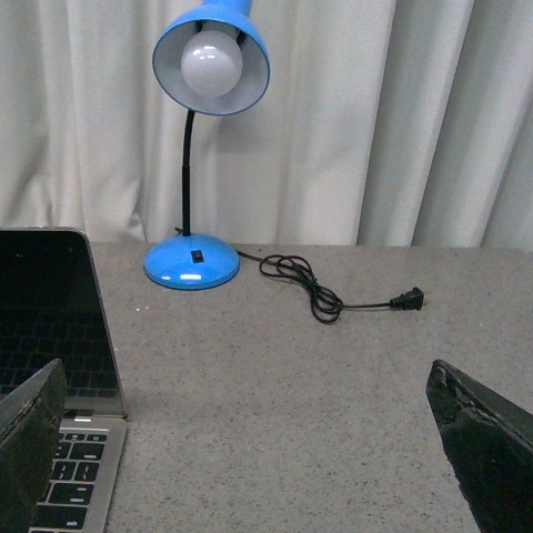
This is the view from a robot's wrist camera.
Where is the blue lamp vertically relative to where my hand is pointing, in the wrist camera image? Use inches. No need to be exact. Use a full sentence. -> The TCP, moving up or down in the tool frame to center on the blue lamp, needs to go 1 inch up.
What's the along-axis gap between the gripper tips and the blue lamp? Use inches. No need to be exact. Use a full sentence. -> The fingertips would draw even with the blue lamp after a forward move of 15 inches.
